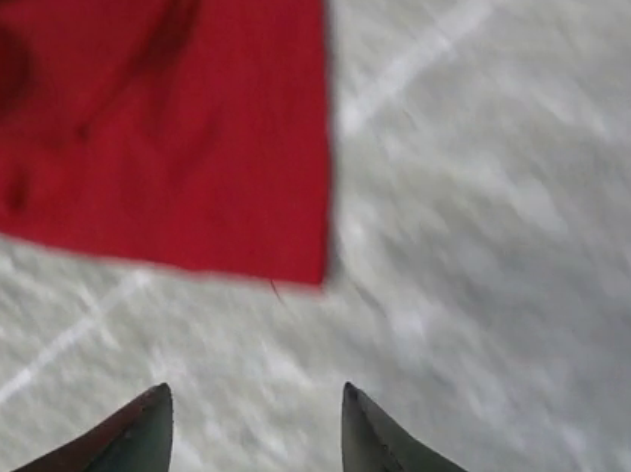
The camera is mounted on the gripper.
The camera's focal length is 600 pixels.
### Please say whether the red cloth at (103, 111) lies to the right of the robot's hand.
No.

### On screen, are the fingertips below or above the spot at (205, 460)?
Above.

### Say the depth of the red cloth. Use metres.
0.204

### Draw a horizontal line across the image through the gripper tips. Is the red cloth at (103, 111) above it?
Yes.

